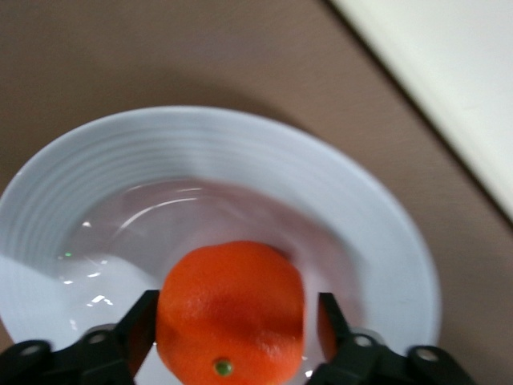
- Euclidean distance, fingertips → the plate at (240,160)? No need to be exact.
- Distance is 3in.
